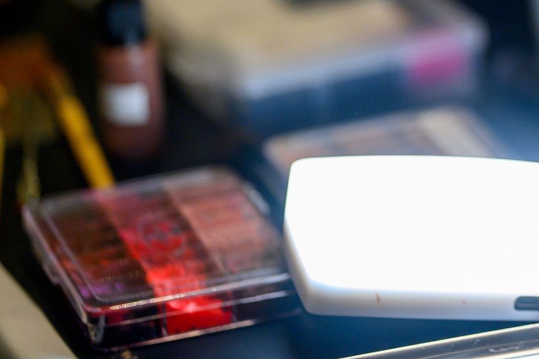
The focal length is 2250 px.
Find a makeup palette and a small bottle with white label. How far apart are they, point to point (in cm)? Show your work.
Makeup palette: pixel (162, 256), depth ≈ 90.1 cm
Small bottle with white label: pixel (128, 76), depth ≈ 104.6 cm
Difference across the image ≈ 7.8 cm
Depth difference = 104.6 - 90.1 = 14.5 cm
Straight-line distance = √(difference across the image² + depth difference²) = √(7.8² + 14.5²) = 16.5 cm
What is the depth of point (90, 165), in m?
1.038
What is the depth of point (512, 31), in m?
1.210
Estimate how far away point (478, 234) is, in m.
0.858
